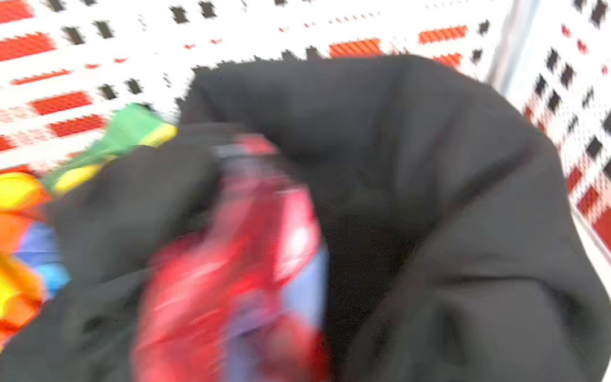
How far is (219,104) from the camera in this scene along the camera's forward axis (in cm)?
28.4

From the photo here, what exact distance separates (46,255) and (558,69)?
0.597m

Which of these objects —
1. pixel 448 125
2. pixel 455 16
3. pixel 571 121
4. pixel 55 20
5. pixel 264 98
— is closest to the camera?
pixel 448 125

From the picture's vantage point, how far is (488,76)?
0.547 m

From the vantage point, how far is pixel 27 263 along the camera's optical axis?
0.393 meters

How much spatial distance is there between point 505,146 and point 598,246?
1.175 feet

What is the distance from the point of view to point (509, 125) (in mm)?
190

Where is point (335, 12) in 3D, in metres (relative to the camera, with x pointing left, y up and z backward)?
(-0.036, 0.190, -0.467)

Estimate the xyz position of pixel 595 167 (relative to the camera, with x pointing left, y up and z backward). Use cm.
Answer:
(-32.8, 2.3, -42.1)

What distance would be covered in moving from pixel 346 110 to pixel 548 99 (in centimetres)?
36.1

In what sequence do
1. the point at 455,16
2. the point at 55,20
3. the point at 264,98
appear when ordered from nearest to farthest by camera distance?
the point at 264,98
the point at 55,20
the point at 455,16

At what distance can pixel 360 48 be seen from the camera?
1.646ft

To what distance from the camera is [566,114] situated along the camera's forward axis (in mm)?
453

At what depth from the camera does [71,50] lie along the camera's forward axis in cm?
44.1

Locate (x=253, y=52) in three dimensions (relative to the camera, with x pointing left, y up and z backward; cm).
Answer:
(6.2, 15.3, -48.5)

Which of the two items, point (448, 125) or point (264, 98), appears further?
point (264, 98)

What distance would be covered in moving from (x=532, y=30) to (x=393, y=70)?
0.348 metres

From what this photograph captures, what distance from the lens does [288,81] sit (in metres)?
0.265

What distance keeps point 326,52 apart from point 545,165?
373 millimetres

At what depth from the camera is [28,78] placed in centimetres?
45.2

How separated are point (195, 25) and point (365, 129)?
28.7cm

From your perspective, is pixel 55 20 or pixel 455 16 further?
pixel 455 16

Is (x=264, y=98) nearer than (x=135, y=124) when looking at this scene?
Yes
